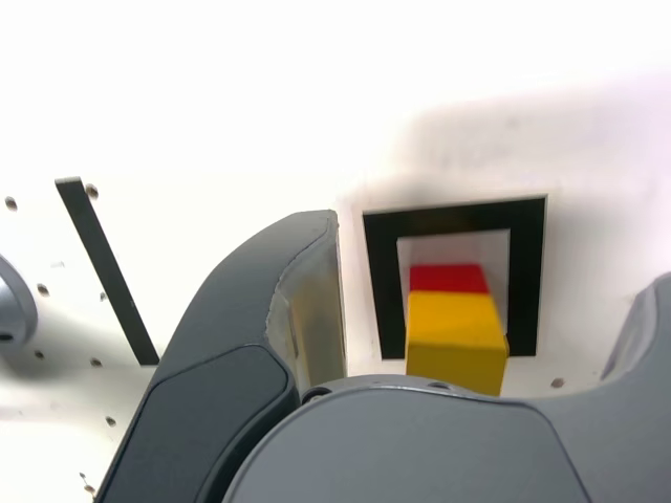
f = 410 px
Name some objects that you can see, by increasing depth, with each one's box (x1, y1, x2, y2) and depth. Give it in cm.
- yellow block: [406, 291, 508, 395]; 17.7 cm
- red block: [410, 264, 489, 293]; 22.4 cm

